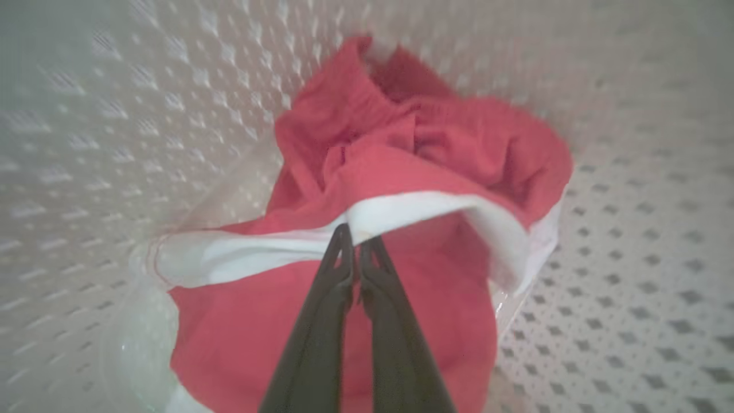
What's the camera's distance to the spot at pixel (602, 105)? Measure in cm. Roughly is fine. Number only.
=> 9
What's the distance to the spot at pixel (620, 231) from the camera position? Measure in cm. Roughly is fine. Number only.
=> 12
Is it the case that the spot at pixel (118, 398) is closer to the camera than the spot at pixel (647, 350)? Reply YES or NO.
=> NO.
